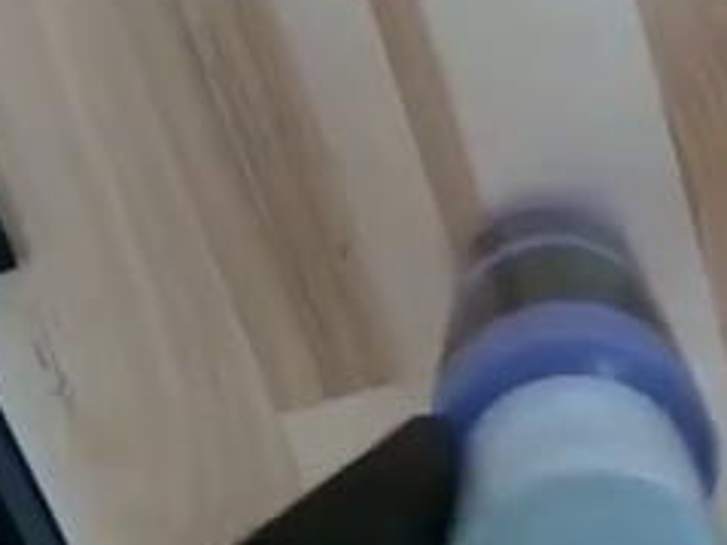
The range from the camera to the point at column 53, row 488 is 21.0 cm.
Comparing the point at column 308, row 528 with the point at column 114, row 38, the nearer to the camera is the point at column 308, row 528.
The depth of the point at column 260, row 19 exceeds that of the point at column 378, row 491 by 9.1 cm.
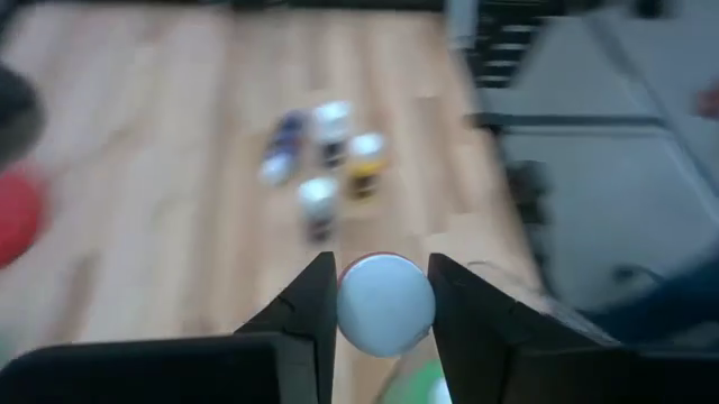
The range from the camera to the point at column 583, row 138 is 169.8 cm.
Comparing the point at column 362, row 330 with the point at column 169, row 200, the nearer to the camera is the point at column 362, row 330.
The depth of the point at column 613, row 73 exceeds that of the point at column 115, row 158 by 150.7 cm.
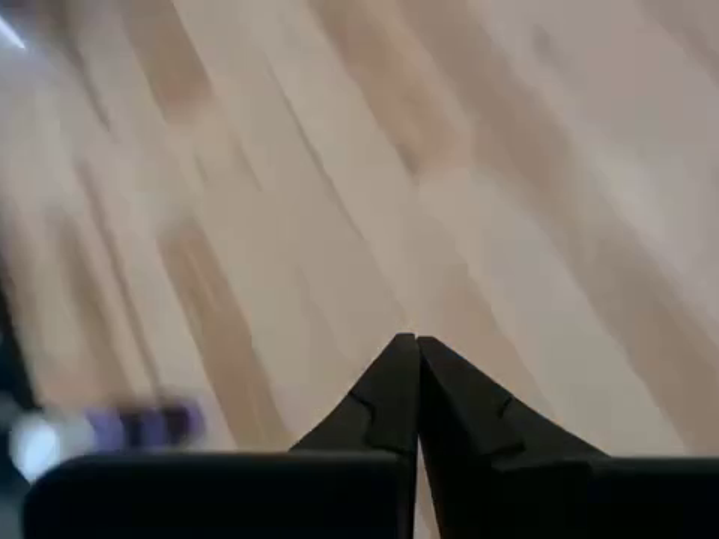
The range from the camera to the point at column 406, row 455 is 6.0 cm.
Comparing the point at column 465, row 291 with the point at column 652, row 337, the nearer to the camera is the point at column 652, row 337.
